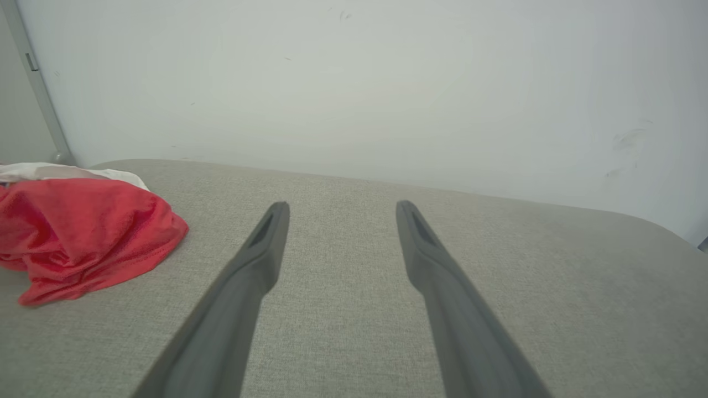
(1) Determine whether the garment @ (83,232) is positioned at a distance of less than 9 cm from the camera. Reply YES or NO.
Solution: NO
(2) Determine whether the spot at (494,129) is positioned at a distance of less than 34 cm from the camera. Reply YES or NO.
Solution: NO
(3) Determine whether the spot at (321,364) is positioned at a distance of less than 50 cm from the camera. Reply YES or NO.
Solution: YES
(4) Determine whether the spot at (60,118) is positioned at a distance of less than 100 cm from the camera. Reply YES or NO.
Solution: YES
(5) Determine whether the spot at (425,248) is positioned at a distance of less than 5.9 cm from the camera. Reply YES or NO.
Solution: NO
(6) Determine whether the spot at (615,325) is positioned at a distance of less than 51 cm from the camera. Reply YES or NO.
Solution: YES
